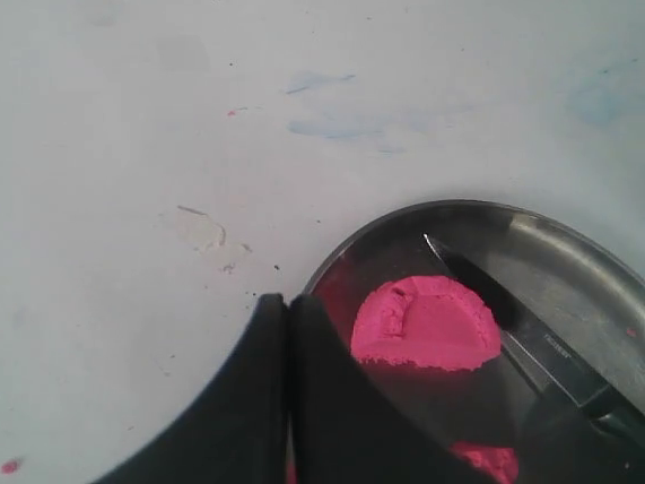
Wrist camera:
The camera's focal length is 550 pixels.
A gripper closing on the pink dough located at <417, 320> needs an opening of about 1.7in.
